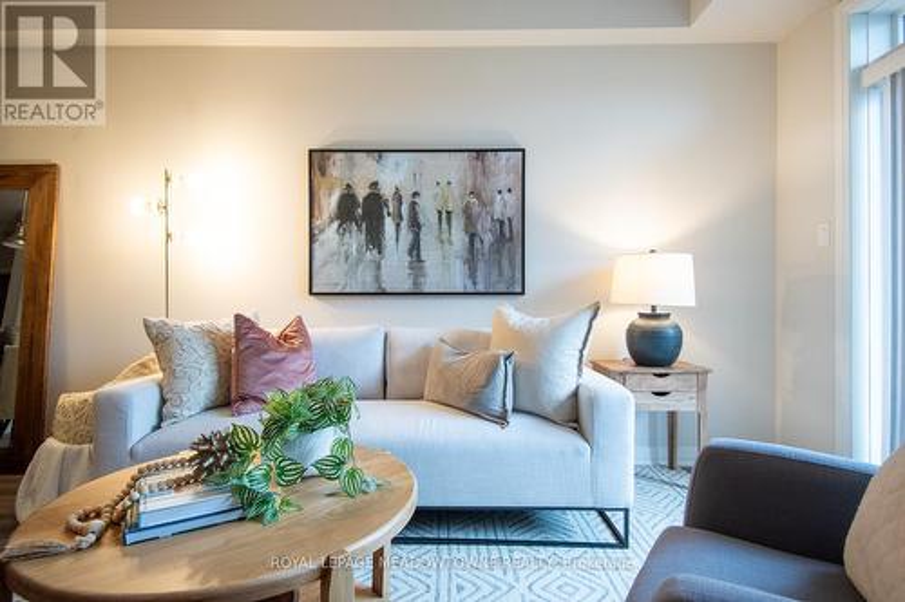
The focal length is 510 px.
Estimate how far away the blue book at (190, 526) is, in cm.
113.2
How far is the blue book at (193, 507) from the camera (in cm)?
115.9
